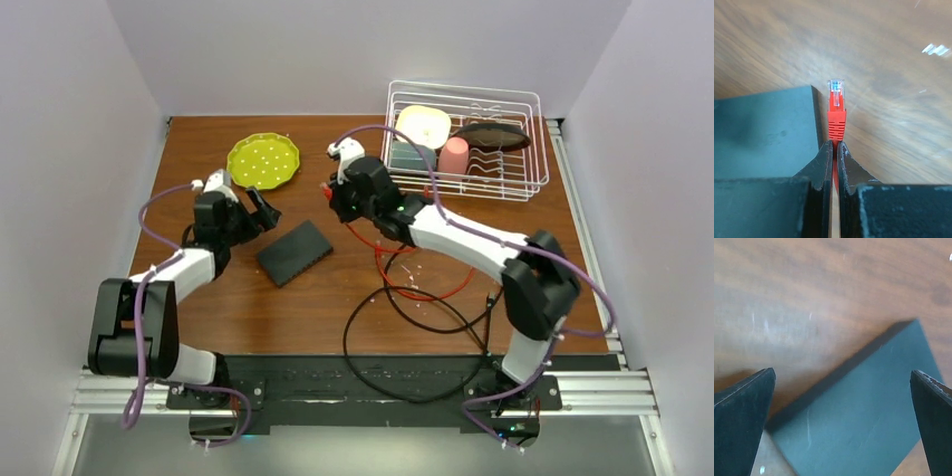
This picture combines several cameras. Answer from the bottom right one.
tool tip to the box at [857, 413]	1.9 inches
